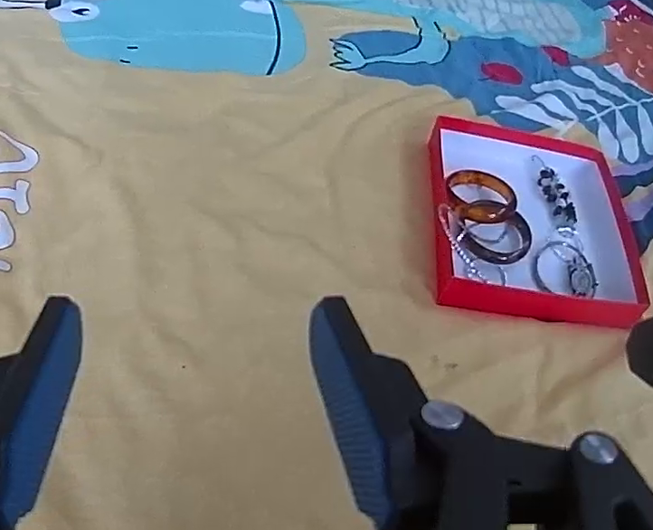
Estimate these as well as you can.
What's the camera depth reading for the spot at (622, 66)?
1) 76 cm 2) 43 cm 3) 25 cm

1

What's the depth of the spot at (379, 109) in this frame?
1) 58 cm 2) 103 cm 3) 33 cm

1

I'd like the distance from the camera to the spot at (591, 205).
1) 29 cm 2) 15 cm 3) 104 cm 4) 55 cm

4

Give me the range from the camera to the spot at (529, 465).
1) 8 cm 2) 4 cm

1

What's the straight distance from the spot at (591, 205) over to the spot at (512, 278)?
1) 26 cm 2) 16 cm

2

